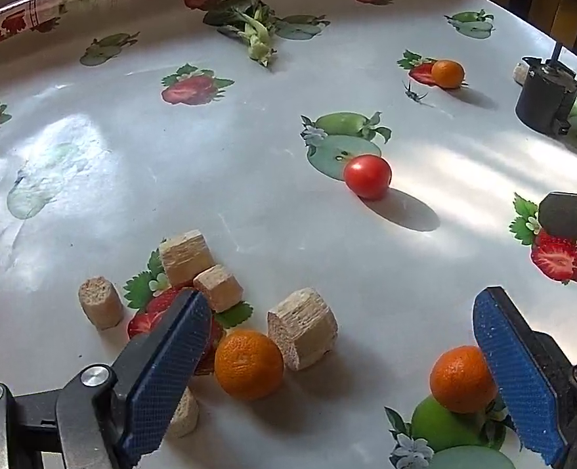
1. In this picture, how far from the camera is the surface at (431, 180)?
about 0.300 m
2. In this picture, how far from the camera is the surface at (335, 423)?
about 0.191 m
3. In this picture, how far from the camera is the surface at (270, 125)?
about 0.345 m
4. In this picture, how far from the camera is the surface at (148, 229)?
about 0.274 m
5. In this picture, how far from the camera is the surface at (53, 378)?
about 0.202 m
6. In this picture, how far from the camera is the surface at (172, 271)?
about 0.228 m
